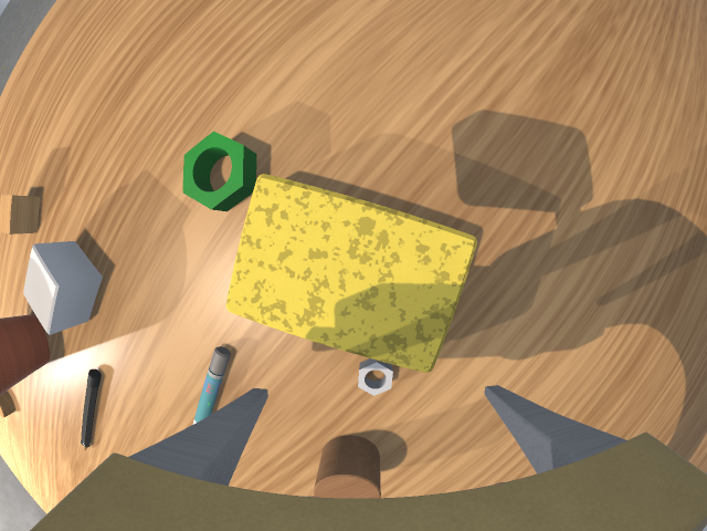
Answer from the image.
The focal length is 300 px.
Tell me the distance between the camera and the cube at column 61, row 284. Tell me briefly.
Approximately 11.4 cm.

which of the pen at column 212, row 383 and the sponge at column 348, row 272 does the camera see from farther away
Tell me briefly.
The pen is the farther one.

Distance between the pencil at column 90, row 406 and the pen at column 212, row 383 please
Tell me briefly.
Around 13.6 cm, point to point.

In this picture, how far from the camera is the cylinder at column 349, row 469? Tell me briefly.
Roughly 12.2 cm from the viewpoint.

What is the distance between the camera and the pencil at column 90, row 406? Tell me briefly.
The depth is 15.4 cm.

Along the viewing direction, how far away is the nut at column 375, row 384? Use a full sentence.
The camera is 14.3 cm from the nut at column 375, row 384.

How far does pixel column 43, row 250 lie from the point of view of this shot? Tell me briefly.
Looks like 11.6 cm.

